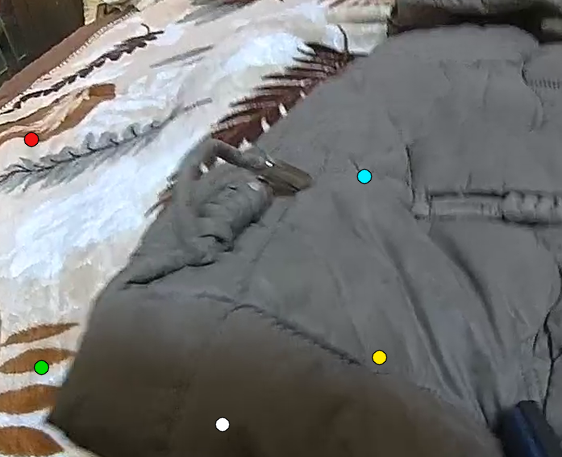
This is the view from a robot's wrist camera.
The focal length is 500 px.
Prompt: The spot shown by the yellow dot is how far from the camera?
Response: 11.6 cm

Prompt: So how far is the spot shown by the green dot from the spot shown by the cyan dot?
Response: 15.4 cm

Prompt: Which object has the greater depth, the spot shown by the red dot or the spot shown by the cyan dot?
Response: the spot shown by the red dot

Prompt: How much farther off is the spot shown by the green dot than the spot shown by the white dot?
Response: 9.9 cm

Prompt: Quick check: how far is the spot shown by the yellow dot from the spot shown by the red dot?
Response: 39.9 cm

